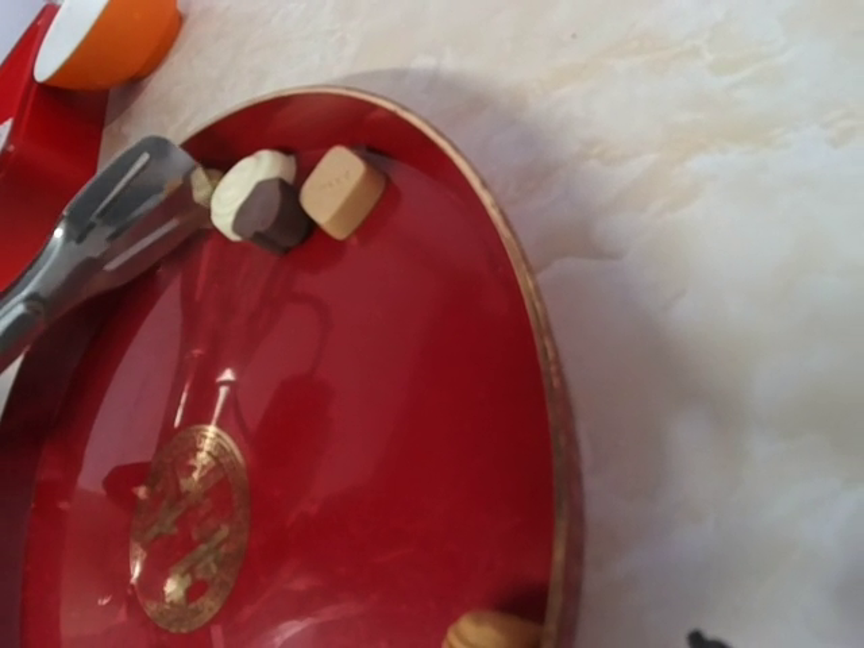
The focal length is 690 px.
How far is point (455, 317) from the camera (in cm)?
17.7
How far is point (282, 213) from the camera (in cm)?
21.9
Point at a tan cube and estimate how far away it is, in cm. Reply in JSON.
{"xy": [344, 192], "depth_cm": 20.9}
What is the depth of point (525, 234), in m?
0.177
